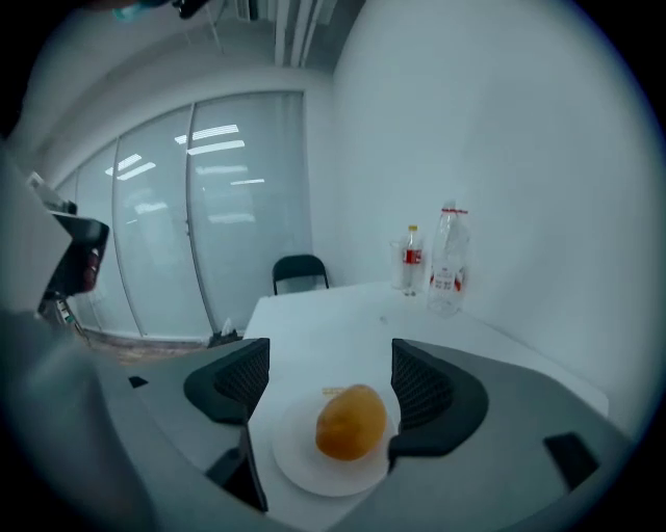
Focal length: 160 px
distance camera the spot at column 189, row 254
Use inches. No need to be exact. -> 47 in
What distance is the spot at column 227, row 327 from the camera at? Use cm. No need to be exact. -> 140 cm
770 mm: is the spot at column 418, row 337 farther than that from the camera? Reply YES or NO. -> NO
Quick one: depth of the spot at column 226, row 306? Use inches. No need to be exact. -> 55 in
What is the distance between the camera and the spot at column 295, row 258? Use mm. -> 1399 mm
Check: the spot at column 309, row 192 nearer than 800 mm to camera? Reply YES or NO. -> NO
